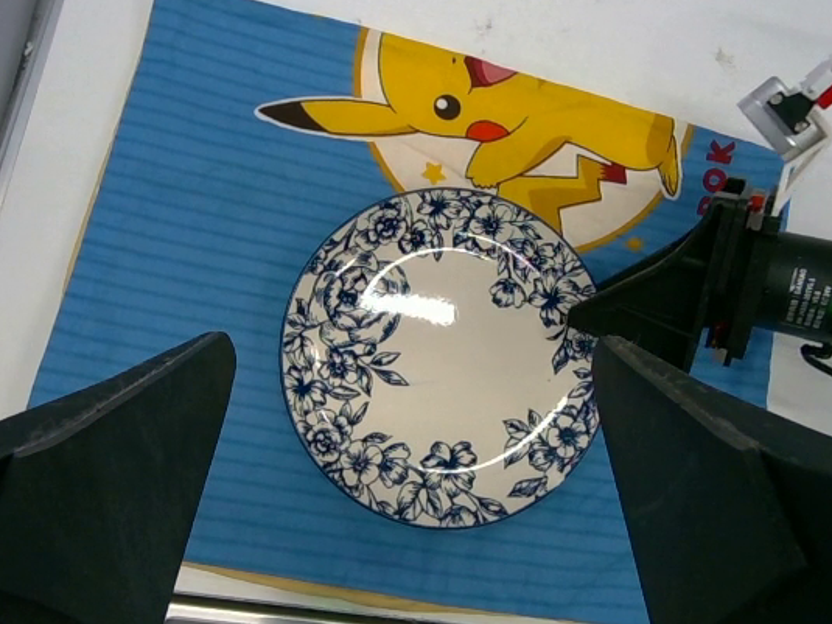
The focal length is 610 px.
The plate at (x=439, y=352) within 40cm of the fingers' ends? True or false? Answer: True.
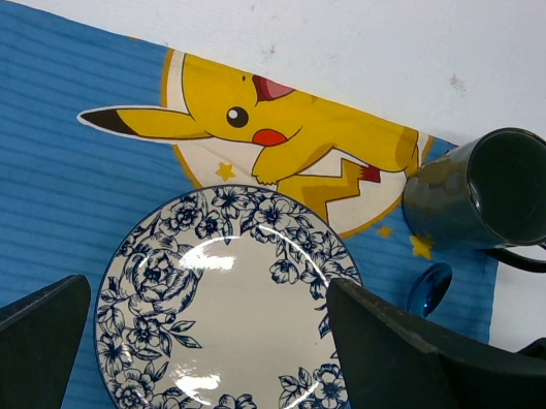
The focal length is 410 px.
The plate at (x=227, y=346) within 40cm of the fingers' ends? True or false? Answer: True.
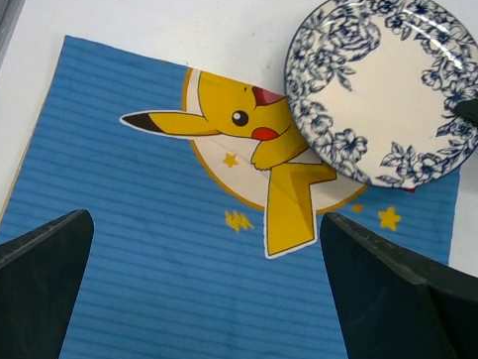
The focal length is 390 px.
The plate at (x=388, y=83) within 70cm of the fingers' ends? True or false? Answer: True.
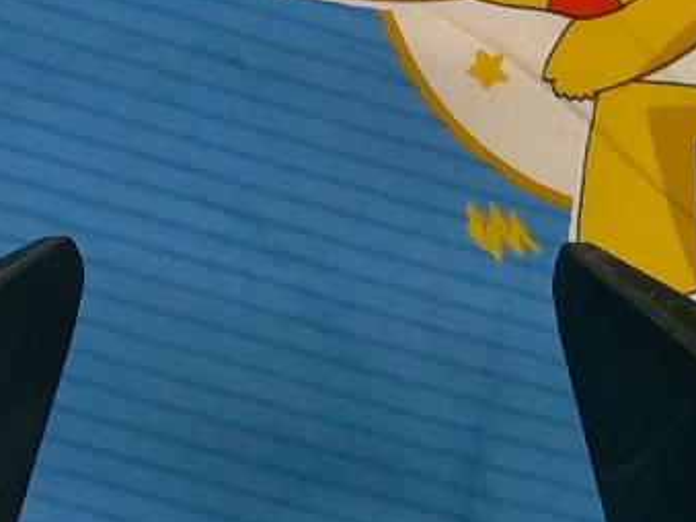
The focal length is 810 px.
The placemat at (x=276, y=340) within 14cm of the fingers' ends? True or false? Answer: False.
